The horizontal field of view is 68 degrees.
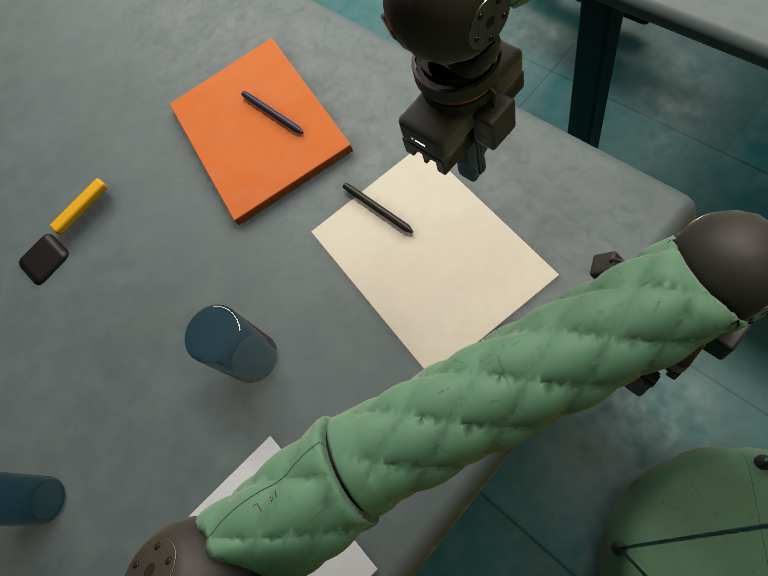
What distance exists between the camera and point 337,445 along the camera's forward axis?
45.0 centimetres

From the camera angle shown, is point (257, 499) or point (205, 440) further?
point (205, 440)

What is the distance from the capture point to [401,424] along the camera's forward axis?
44.1 centimetres

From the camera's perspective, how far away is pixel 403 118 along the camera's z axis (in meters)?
0.470

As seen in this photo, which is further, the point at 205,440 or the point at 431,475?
the point at 205,440

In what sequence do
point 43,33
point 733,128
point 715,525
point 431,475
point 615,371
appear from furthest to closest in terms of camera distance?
point 733,128
point 43,33
point 715,525
point 431,475
point 615,371

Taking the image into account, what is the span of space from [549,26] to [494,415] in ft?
5.684

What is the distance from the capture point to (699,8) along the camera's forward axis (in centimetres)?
87.1

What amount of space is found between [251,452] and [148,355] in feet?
0.766

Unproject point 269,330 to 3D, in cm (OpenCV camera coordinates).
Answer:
(-16.7, 6.2, 83.6)

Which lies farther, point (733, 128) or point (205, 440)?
point (733, 128)

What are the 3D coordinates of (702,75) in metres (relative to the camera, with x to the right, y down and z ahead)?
(0.908, -0.606, 1.634)

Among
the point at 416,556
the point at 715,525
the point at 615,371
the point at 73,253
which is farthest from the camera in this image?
the point at 715,525

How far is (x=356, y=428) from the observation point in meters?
0.452

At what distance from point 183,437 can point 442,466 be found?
0.492 meters

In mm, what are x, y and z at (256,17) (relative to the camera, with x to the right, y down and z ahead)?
(-242, -513, 1087)

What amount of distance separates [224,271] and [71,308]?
271 mm

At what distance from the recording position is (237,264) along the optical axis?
0.891m

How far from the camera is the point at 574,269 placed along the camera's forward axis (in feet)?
2.512

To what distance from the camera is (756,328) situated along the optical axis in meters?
1.357

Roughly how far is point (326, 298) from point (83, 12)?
0.900m

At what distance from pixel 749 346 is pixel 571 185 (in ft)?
2.779

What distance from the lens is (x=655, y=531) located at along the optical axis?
41.98 inches
